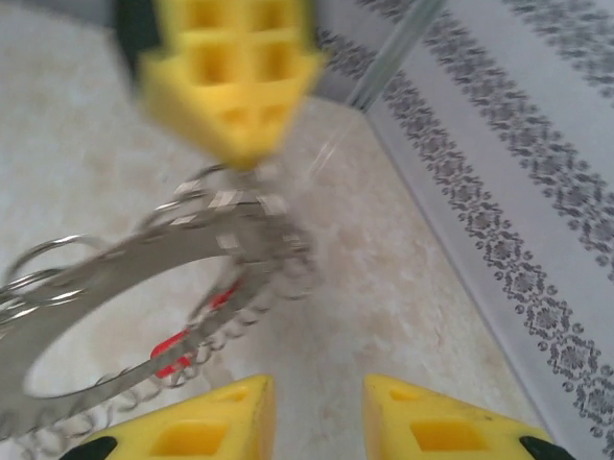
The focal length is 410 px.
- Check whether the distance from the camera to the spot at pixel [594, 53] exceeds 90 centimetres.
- No.
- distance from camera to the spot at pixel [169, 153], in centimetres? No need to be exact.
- 50 centimetres.
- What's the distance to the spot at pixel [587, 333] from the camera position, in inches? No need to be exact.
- 21 inches.
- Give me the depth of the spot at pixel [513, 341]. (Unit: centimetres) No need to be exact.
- 60 centimetres.
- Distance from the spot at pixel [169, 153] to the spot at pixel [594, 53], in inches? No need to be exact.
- 23 inches.
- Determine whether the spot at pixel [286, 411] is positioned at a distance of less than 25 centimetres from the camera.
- No.
